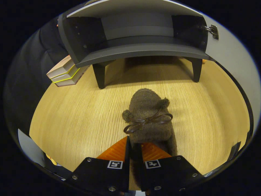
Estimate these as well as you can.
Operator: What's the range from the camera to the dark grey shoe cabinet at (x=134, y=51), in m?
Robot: Roughly 0.153 m
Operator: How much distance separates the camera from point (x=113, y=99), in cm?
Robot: Roughly 22.8 cm
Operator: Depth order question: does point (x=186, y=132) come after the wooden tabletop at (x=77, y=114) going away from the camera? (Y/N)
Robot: N
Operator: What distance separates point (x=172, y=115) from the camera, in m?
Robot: Roughly 0.176 m
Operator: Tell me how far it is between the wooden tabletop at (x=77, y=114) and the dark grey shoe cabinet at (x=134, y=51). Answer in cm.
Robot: Roughly 22.6 cm
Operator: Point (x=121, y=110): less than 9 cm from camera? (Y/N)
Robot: N
